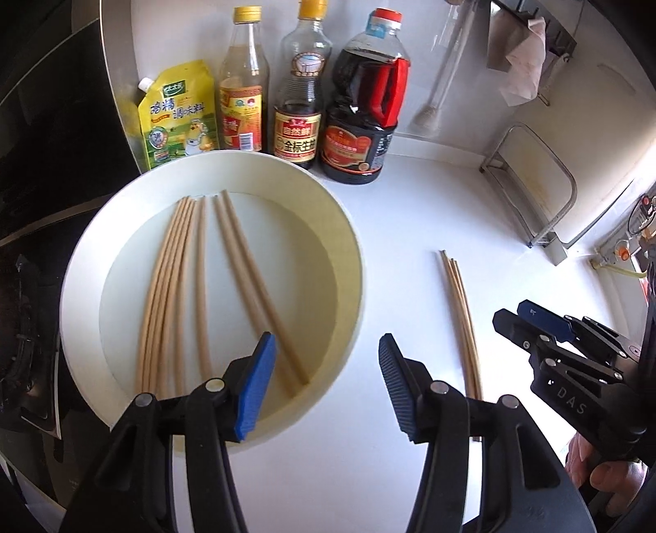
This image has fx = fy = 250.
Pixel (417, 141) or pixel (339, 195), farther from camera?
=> pixel (417, 141)
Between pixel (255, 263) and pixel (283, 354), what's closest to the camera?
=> pixel (283, 354)
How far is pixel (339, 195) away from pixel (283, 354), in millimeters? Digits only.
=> 232
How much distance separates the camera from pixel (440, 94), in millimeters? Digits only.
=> 312
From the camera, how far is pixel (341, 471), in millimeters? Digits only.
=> 177
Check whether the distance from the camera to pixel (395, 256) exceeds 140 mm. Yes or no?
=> yes
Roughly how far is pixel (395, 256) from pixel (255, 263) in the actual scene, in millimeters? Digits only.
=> 168
